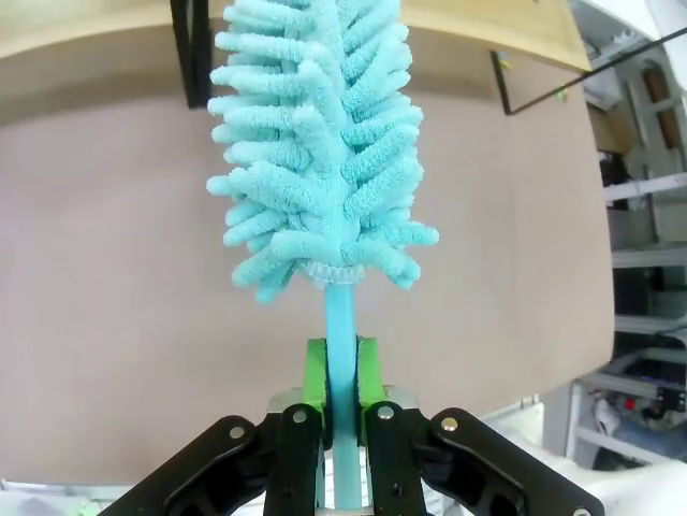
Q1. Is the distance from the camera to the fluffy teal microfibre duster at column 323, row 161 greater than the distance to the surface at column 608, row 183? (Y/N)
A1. N

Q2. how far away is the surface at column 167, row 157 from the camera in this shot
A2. 0.347 metres

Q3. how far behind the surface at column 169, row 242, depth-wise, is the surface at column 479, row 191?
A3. 0.102 metres

